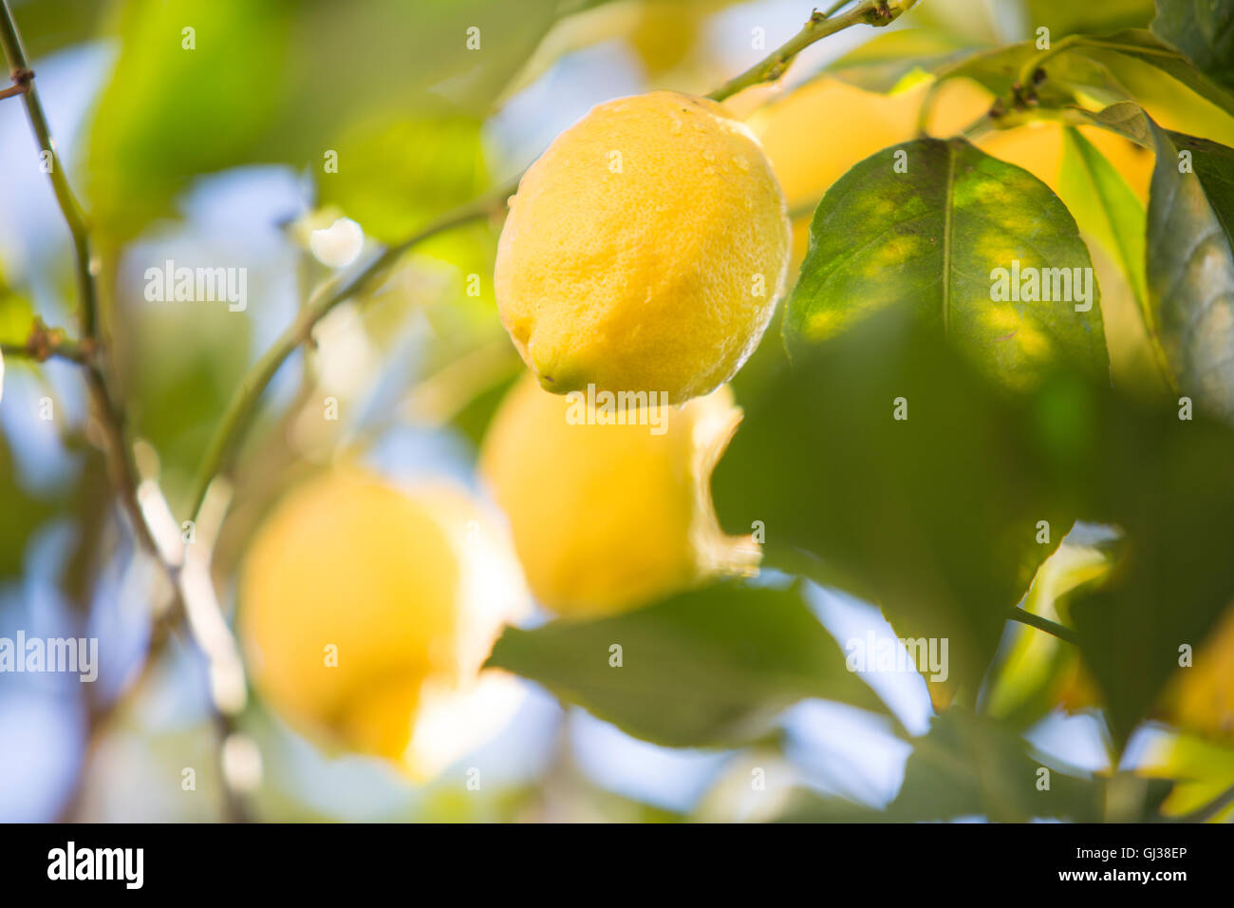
Not the length, the width: how wide is the lemon at (643,250), in m? Return JSON. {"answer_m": 0.064}
What's the distance to the lemon at (643,250) from the camera position, in m? Return JSON. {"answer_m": 0.360}
